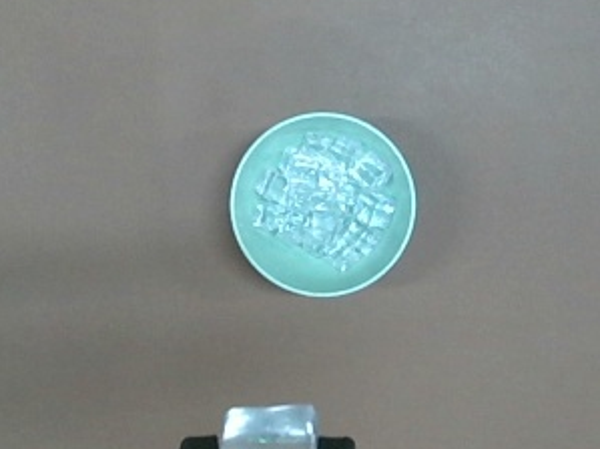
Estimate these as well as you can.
What's the camera's distance to the spot at pixel (370, 145) in centimetres? Number only.

57.8

Camera distance of the spot at pixel (119, 395) in centimetres? Number only.

63.9

Is the spot at pixel (35, 437) out past 30 centimetres from the camera?

yes

the camera and the spot at pixel (13, 157) more than 110 centimetres apart?

no

From this vantage point, how far off is the spot at pixel (534, 319) in centimetres? Number only.

62.0

Is the spot at pixel (93, 369) less than 34 centimetres out from the lens?

no

Distance of the spot at pixel (13, 157) relative to the spot at pixel (119, 395) in centimetres? Number only.

21.0

